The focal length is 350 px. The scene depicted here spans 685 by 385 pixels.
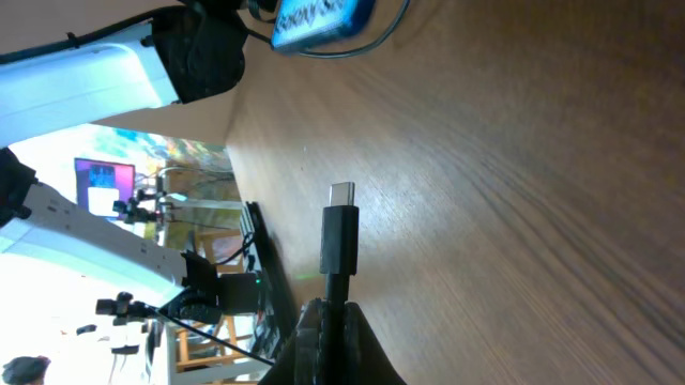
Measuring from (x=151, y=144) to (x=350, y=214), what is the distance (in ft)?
8.37

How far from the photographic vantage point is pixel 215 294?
51.2 cm

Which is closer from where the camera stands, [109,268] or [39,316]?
[109,268]

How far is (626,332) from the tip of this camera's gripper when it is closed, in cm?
17.5

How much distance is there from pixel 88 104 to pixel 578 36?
370 millimetres

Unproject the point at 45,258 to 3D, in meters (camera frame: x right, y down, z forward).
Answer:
(-0.309, 0.071, 0.362)

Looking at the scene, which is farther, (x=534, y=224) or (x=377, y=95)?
(x=377, y=95)

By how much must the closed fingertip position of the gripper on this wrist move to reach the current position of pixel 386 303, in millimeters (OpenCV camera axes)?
(46, 74, 241)

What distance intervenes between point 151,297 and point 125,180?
2211mm

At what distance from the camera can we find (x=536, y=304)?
217 mm

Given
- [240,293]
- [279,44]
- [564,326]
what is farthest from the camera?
[240,293]

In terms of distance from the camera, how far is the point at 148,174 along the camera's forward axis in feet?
7.65

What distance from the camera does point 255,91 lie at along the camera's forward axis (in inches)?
30.21

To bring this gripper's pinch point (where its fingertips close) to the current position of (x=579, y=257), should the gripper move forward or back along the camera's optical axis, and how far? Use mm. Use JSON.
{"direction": "forward", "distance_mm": 104}

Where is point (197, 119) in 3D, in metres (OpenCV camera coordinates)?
(-0.389, -0.197, 0.950)

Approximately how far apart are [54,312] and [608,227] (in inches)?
116.32

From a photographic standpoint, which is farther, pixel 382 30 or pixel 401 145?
pixel 382 30

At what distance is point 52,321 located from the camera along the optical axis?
2220 mm

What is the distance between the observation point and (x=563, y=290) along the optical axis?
205mm

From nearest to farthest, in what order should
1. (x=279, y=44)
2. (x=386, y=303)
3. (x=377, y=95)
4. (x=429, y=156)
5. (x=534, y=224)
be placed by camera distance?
(x=279, y=44), (x=534, y=224), (x=429, y=156), (x=386, y=303), (x=377, y=95)

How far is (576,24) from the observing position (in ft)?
0.69

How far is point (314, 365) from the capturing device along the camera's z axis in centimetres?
6.0

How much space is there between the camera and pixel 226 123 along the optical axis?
0.98 m

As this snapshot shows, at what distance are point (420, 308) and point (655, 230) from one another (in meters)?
0.17

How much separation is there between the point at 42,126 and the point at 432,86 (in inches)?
13.35

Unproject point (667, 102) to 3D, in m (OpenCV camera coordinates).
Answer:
(0.164, -0.045, 0.173)

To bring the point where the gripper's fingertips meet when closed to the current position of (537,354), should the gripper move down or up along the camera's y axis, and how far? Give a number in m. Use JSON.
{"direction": "down", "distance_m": 0.067}
